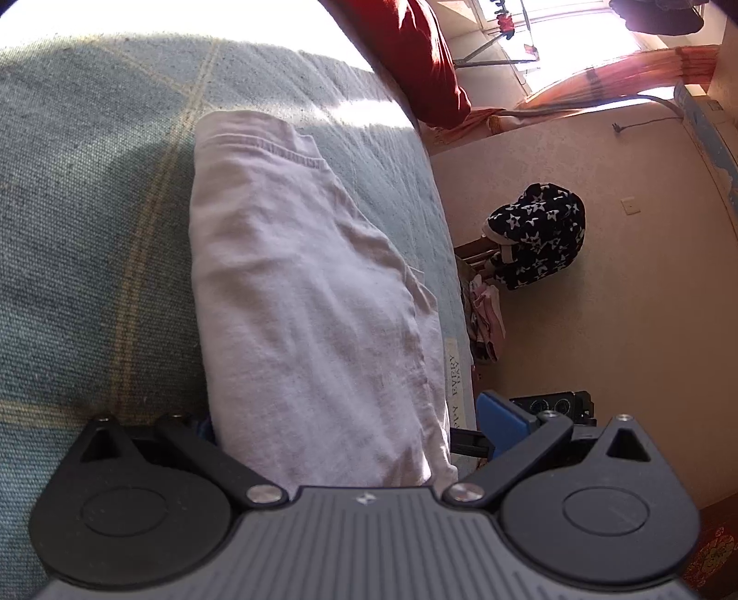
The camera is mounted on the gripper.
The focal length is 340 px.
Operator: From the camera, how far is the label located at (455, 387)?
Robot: approximately 436 mm
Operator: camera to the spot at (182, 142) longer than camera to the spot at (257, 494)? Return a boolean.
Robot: true
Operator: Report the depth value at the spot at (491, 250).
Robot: approximately 1250 mm
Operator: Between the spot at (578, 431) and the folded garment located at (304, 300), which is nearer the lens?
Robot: the spot at (578, 431)
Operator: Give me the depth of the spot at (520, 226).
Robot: approximately 1079 mm
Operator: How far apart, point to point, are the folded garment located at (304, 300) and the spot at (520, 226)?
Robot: approximately 1134 mm
